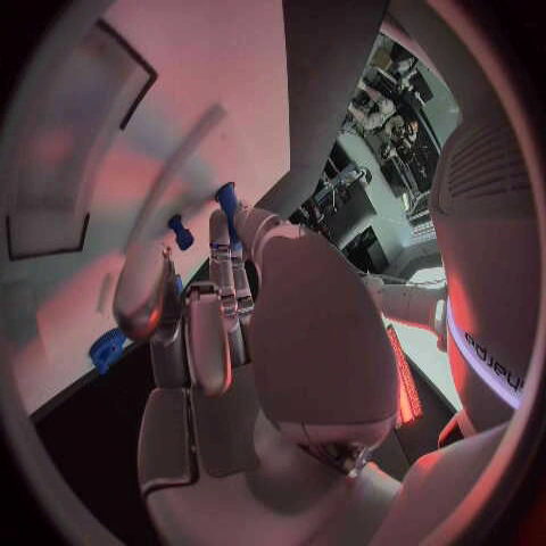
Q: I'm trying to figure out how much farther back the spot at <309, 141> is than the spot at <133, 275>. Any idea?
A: 8.7 cm
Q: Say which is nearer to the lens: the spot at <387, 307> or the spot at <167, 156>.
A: the spot at <167, 156>
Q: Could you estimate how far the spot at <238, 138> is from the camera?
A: 9.7 cm
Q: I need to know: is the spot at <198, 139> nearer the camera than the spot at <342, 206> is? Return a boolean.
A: true
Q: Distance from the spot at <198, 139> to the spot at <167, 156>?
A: 2.0 cm
